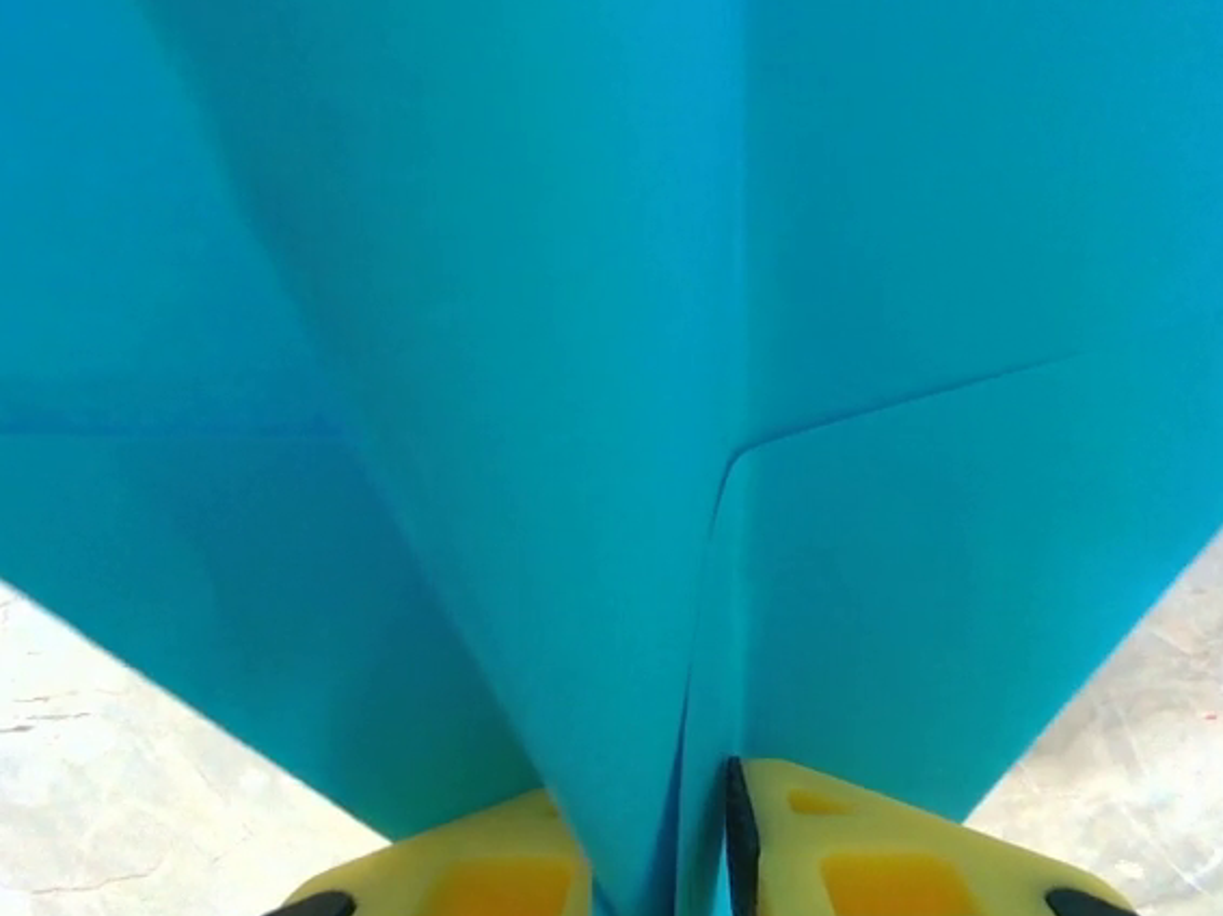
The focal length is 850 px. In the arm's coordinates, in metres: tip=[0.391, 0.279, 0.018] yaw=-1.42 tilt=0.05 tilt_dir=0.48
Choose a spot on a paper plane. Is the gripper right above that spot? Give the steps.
Paper plane: at (822, 284)
Spot straight below the gripper: (694, 800)
Offset right in the image ≈ 0.011 m
Offset up in the image ≈ 0.056 m
Image right, in the arm's axes = (cos(yaw), sin(yaw)) = (cos(-1.42), sin(-1.42)) = (0.150, -0.989)
Image up, in the arm's axes = (-sin(yaw), cos(yaw)) = (0.989, 0.150)
Move = offset right * image right + offset up * image up = 0.011 * (0.150, -0.989) + 0.056 * (0.989, 0.150) = (0.057, -0.002) m
Goal = tip + move = (0.391, 0.279) + (0.057, -0.002) = (0.448, 0.277) m
Length of the move = sqrt(0.057^2 + (-0.002)^2) = 0.057 m
Lined up (within 0.02 m)? 0.057 >= 0.02, so no
